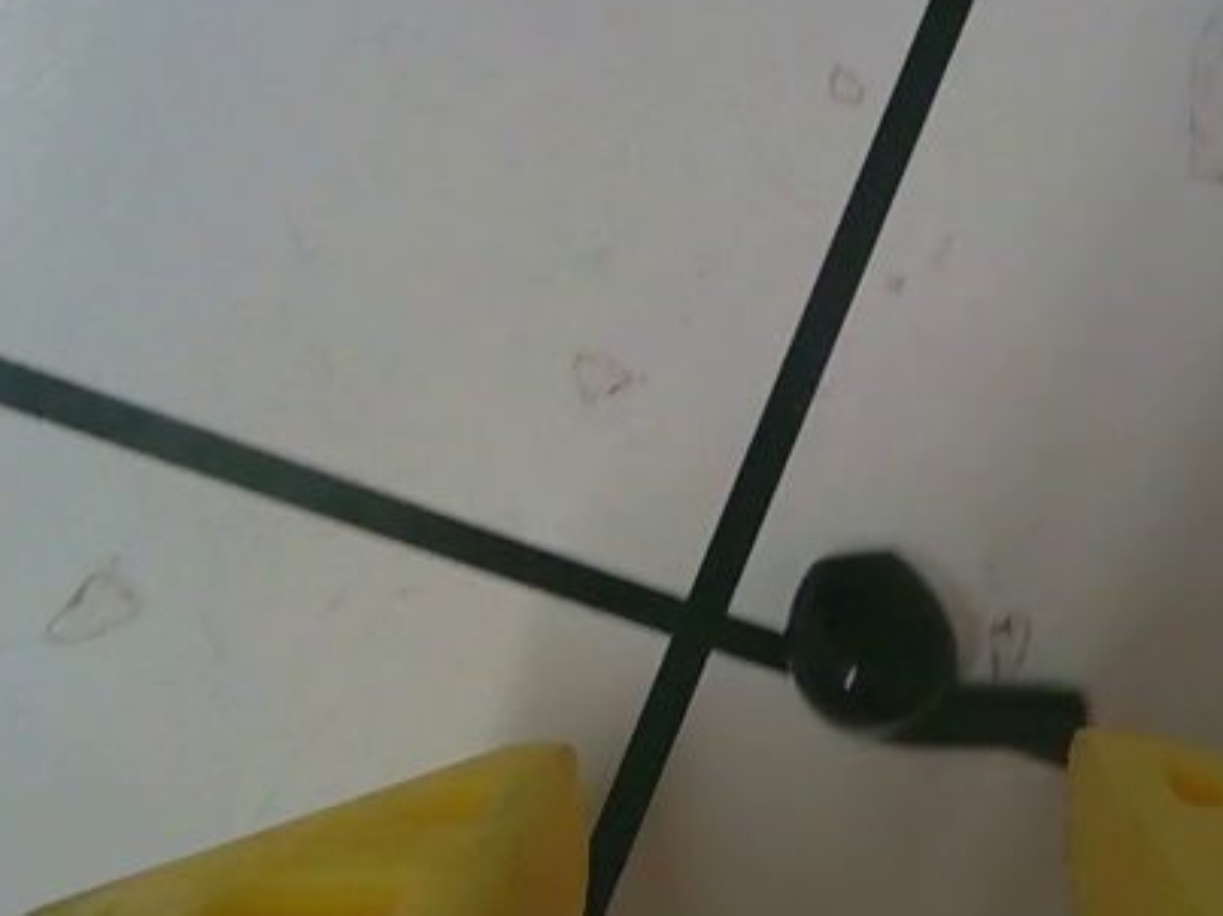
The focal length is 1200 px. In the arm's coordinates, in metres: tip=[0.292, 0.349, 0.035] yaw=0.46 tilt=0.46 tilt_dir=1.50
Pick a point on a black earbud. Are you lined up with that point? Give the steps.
Black earbud: at (878, 656)
Going straight down, the gripper lands at: (762, 704)
Offset right in the image ≈ 0.010 m
Offset up in the image ≈ 0.004 m
Image right, in the arm's axes = (cos(yaw), sin(yaw)) = (cos(0.46), sin(0.46)) = (0.896, 0.444)
Image up, in the arm's axes = (-sin(yaw), cos(yaw)) = (-0.444, 0.896)
Move = offset right · image right + offset up · image up = 0.010 · (0.896, 0.444) + 0.004 · (-0.444, 0.896) = (0.007, 0.008) m
Target = tip + move = (0.292, 0.349) + (0.007, 0.008) = (0.299, 0.357) m
Length of the move = √(0.007² + 0.008²) = 0.011 m
Lined up (within 0.02 m)? 0.011 < 0.02, so yes
